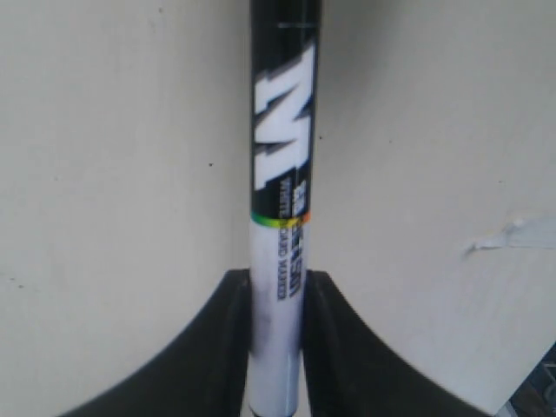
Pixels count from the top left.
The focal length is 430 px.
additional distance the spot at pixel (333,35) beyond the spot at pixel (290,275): 0.027 m
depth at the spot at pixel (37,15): 0.122 m
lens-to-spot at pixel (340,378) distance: 0.069 m
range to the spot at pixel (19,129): 0.140 m
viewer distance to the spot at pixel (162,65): 0.132 m
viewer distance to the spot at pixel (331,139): 0.151 m
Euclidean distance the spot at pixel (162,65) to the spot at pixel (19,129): 0.052 m
